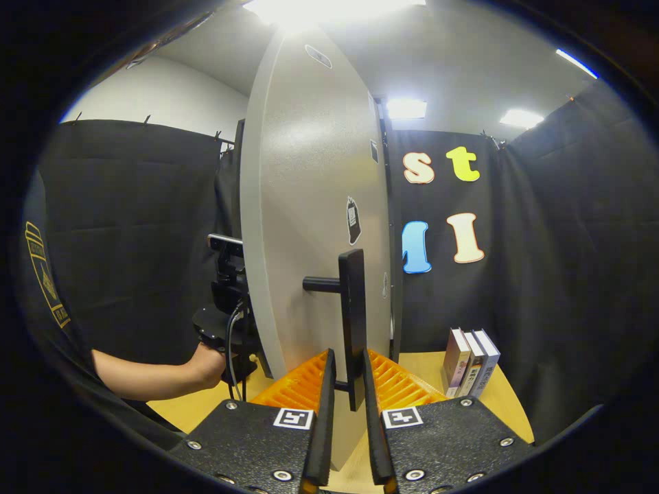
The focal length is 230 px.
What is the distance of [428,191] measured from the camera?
110.7 centimetres

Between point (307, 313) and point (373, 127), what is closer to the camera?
point (307, 313)

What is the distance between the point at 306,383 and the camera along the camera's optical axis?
96mm

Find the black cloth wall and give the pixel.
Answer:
(565, 274)

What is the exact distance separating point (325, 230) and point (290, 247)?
4.7 cm

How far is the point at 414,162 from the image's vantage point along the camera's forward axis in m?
1.163

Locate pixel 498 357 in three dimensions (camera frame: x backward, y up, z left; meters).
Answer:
(-0.349, -0.305, -0.403)

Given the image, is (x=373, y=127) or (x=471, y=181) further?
(x=471, y=181)

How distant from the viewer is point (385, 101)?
394mm

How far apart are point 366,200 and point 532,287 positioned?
1.013m

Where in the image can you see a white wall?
[167, 89]

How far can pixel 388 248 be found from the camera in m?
0.397

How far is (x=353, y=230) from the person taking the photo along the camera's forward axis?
22.3cm

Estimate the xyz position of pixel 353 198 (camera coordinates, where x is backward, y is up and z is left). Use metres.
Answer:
(-0.224, 0.058, -0.024)

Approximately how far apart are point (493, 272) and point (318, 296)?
1169 mm

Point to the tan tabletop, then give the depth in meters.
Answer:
(428, 367), 0.648 meters

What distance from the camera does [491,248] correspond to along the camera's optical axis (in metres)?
0.951

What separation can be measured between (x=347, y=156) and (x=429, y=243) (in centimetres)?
97.2

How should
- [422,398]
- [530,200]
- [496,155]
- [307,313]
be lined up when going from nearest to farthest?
[422,398] < [307,313] < [530,200] < [496,155]

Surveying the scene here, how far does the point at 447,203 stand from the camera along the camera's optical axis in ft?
3.505
